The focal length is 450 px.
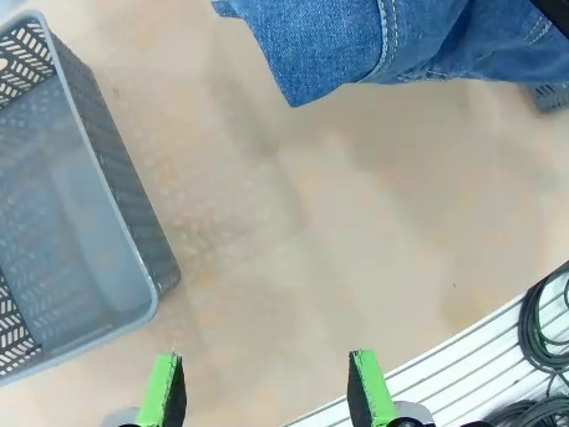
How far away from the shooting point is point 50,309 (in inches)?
17.97

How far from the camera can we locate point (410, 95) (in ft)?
1.512

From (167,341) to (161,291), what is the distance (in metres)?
0.132

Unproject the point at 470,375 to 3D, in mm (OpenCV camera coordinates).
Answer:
(279, 236, 602)

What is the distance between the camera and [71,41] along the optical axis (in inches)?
18.20

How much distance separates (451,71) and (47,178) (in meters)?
0.420

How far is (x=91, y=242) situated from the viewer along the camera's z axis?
456 mm

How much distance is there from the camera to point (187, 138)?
0.461 metres

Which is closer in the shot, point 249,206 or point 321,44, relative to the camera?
point 321,44

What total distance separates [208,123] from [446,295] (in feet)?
1.024

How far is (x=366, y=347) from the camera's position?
45.9 centimetres

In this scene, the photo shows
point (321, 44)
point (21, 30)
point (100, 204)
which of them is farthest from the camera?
point (100, 204)

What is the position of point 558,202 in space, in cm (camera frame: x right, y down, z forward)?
(32.1, -1.6, 46.0)

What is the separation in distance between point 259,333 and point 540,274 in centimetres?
32.8

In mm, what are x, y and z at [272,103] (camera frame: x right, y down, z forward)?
(-12, -114, 461)

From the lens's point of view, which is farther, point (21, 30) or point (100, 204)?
point (100, 204)

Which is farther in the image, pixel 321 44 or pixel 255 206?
pixel 255 206

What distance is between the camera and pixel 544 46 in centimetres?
22.3

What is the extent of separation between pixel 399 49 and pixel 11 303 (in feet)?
1.576

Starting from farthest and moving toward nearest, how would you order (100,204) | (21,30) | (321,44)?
(100,204)
(21,30)
(321,44)

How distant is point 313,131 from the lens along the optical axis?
46.1 centimetres

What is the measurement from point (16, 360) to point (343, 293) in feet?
1.180

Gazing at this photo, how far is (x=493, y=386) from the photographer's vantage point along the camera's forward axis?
602 millimetres
